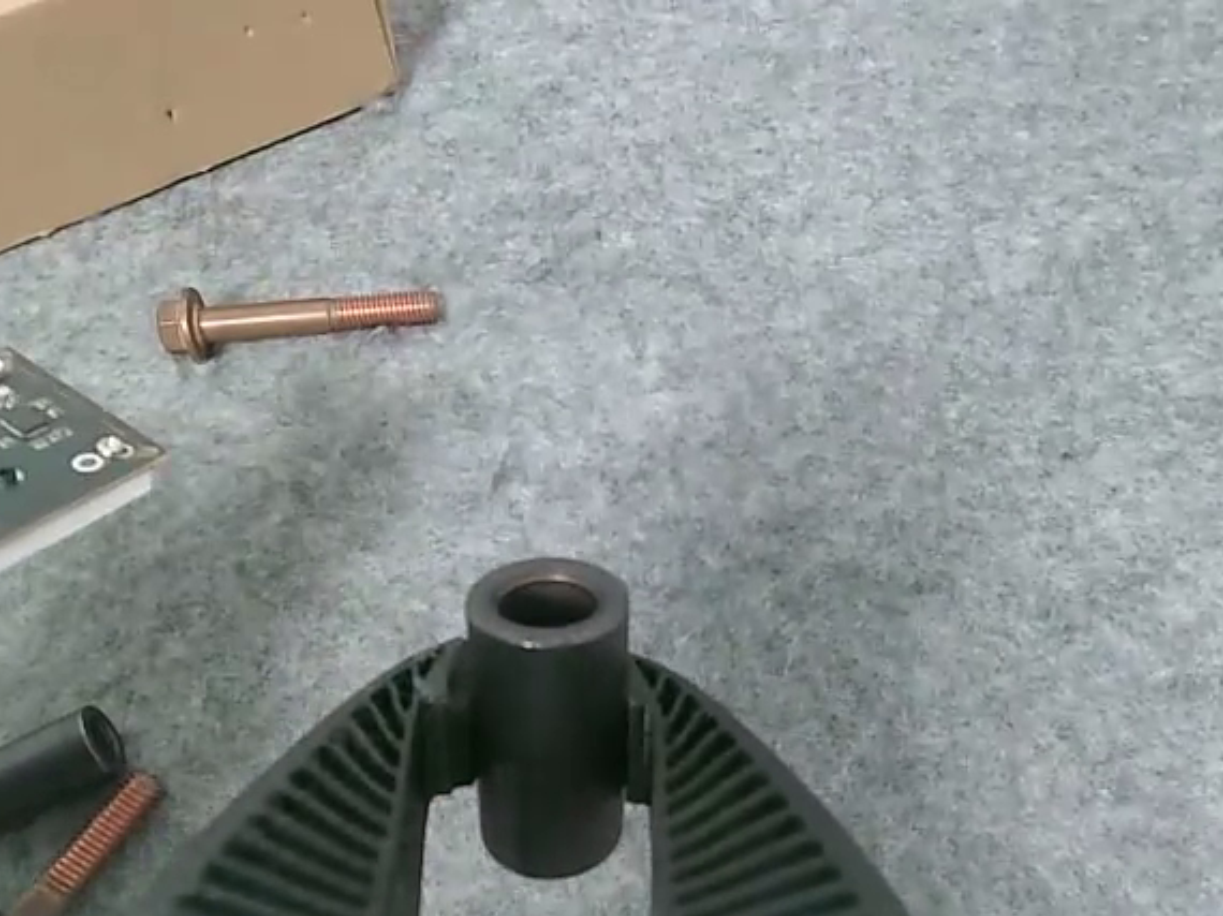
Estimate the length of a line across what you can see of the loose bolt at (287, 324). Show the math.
Actual size ~ 7.2 cm
Endpoints: (157, 324), (428, 324)
Size in pixels = 428 - 157 = 271 px
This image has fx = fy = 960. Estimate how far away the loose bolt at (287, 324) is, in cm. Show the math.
Distance = focal length * actual size / size in pixels = 960 * 7.2 / 271 = 25.5 cm
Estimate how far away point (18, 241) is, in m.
0.296
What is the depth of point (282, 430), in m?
0.266
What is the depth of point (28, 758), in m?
0.216
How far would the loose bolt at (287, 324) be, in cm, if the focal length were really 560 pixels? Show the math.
Distance = focal length * actual size / size in pixels = 560 * 7.2 / 271 = 14.9 cm
